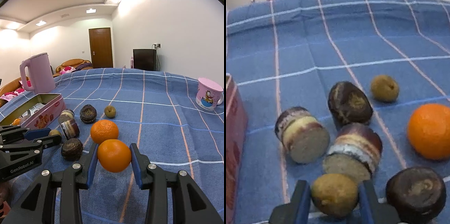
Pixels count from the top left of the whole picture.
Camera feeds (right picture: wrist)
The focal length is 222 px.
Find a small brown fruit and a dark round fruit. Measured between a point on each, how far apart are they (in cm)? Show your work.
Small brown fruit: pixel (385, 89), depth ≈ 20.7 cm
Dark round fruit: pixel (415, 196), depth ≈ 11.8 cm
Difference in the image plane ≈ 7.8 cm
Depth difference = 20.7 - 11.8 = 8.9 cm
Distance = √(difference in the image plane² + depth difference²) = √(7.8² + 8.9²) = 11.8 cm
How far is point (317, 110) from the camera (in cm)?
21.0
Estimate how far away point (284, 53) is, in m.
0.313
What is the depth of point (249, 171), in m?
0.162
